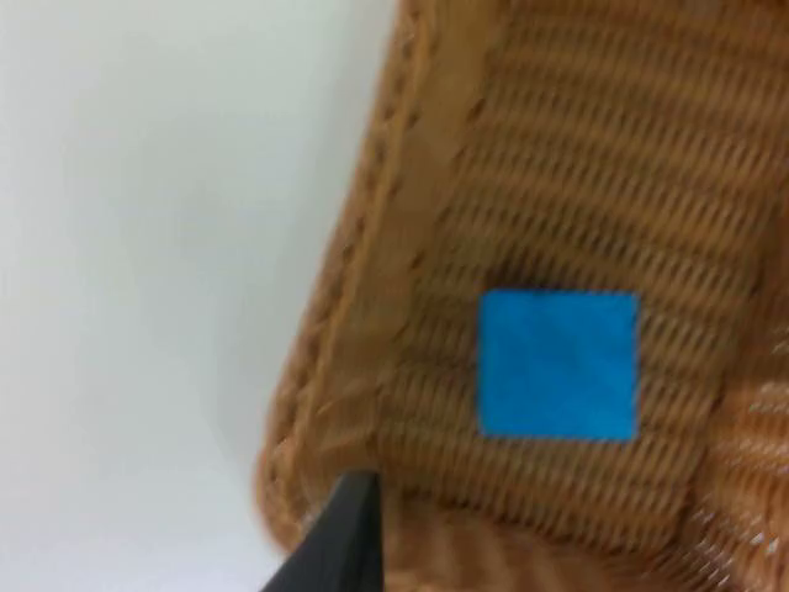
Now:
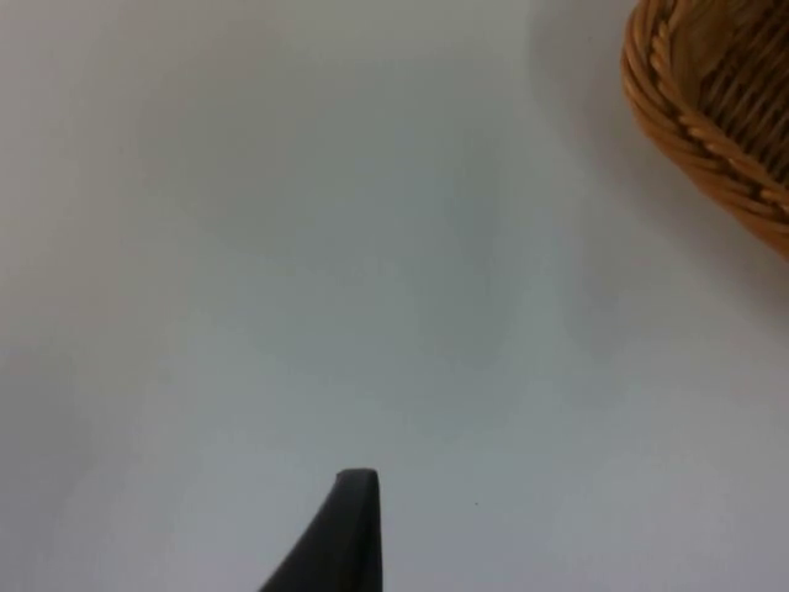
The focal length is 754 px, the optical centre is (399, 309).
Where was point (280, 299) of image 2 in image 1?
out of view
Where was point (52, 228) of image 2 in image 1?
out of view
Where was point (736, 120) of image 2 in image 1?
[409, 455]
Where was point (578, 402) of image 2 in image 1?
out of view
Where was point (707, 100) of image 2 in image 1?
[377, 450]
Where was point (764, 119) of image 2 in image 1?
[432, 446]
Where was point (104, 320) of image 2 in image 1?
out of view
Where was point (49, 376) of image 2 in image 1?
out of view
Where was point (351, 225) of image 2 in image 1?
out of view
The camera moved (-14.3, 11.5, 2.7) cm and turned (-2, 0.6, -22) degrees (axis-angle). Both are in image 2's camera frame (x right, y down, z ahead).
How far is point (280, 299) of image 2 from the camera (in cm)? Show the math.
Same point in image 1: out of view, so can't triangulate
Estimated depth ≈ 29.6 cm
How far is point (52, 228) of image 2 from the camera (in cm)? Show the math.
Same point in image 1: out of view, so can't triangulate
Estimated depth ≈ 29.8 cm
